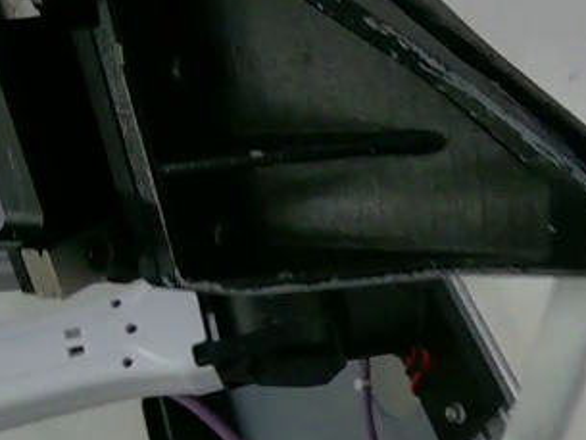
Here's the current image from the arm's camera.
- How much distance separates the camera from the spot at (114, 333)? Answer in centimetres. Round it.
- About 42 cm.
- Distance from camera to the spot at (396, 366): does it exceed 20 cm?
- Yes.
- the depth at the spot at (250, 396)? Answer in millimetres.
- About 856 mm.
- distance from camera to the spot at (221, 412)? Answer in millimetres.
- About 896 mm.
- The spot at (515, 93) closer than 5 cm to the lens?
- No.
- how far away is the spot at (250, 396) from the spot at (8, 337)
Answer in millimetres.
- About 467 mm.
